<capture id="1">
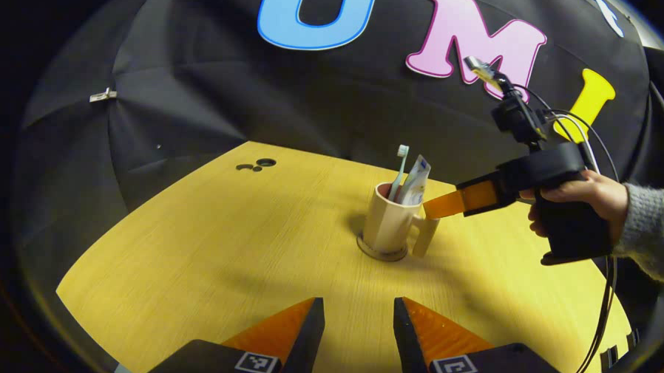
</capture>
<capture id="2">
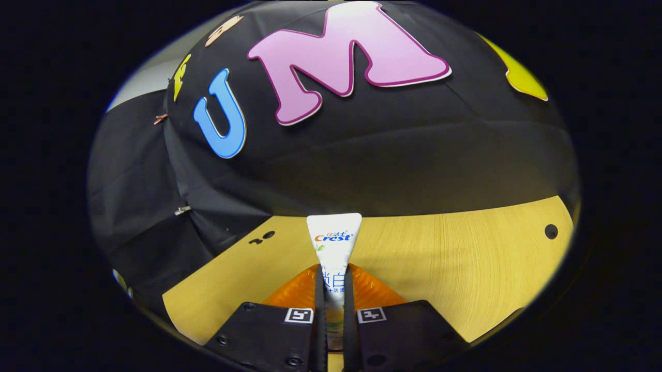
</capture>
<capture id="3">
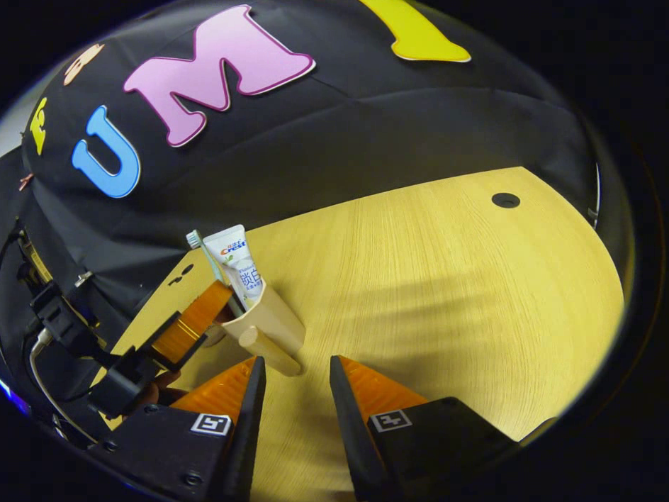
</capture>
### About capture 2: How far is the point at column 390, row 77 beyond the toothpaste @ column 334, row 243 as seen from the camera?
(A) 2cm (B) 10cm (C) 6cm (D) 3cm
C

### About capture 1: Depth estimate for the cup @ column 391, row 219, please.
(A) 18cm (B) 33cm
B

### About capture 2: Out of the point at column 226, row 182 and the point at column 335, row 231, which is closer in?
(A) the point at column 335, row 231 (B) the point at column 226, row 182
A

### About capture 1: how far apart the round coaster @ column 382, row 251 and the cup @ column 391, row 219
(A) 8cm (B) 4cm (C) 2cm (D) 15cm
A

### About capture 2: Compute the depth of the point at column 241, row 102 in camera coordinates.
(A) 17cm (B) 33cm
B

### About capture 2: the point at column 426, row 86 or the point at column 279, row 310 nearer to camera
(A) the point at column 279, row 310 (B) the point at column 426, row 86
A

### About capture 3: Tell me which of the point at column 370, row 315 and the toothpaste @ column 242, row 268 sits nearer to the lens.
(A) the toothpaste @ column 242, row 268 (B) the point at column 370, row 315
A

